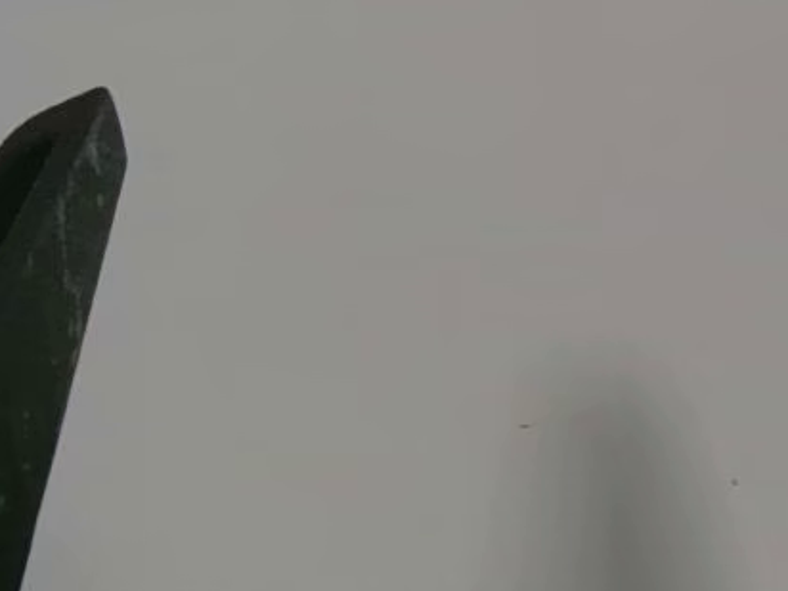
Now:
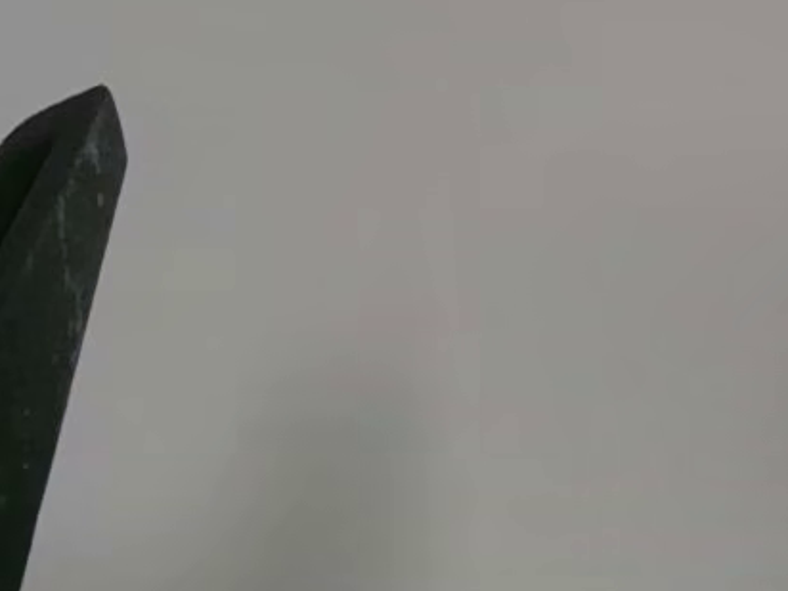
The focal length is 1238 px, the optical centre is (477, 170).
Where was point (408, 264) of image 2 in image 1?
[635, 71]
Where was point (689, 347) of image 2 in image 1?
out of view
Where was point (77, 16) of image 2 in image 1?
out of view
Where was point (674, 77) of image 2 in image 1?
out of view
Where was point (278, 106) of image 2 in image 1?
out of view
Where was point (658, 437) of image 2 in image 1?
out of view
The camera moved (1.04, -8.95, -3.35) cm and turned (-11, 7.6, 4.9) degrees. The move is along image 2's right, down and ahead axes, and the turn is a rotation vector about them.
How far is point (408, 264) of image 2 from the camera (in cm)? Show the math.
Match in image 1: (635, 71)
Lens distortion: small
Corrected for the turn = (635, 71) rotated by (11, -7.6, -4.9) degrees = (453, -180)
Disparity in y = -180 - 264 = -444 px
Pixels from centre = -180 - 170 = -350 px
Depth = (focal length * move down - pixels from centre * move ahead) / disparity = (1238 * (-8.95) - (-350) * (-3.35)) / (-444) = (-11080.1 - 1172.5) / (-444) = -12252.6 / (-444) = 27.6 cm
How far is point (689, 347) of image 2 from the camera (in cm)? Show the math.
Match in image 1: out of view, so can't triangulate
Depth by eye: about 26.7 cm
